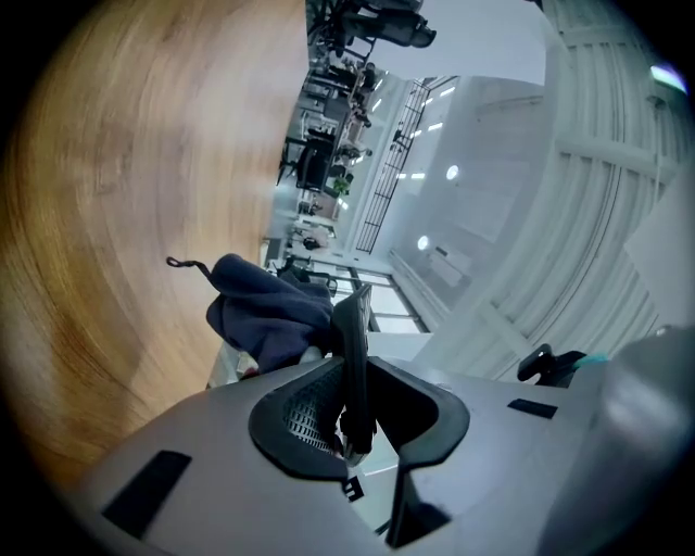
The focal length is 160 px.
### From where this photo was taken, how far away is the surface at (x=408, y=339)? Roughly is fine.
Around 370 centimetres

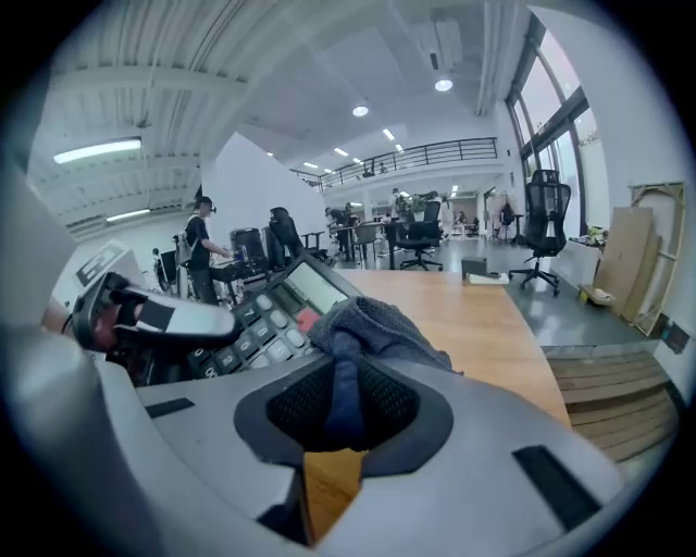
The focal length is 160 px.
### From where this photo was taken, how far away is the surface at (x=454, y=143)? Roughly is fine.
Around 410 centimetres

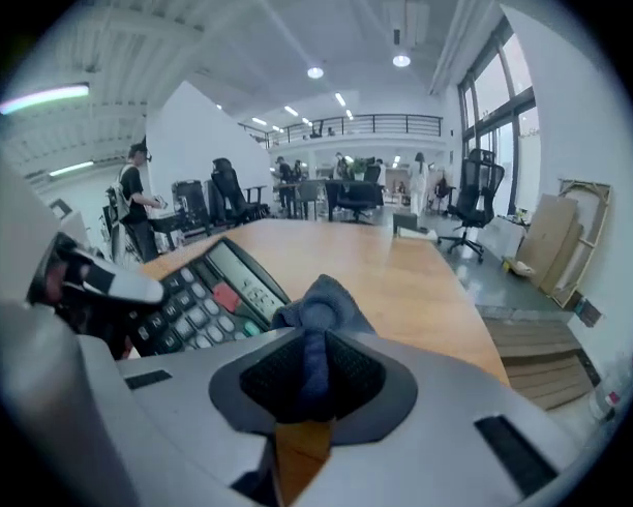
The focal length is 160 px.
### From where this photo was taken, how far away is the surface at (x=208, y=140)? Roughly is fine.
Around 269 centimetres

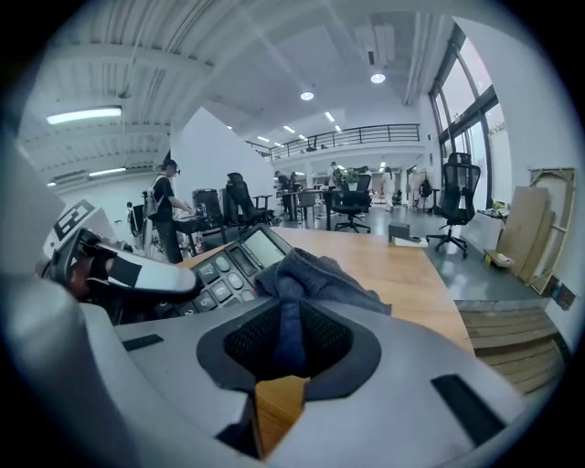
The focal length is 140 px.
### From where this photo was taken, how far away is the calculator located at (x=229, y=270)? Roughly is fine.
Around 13 centimetres

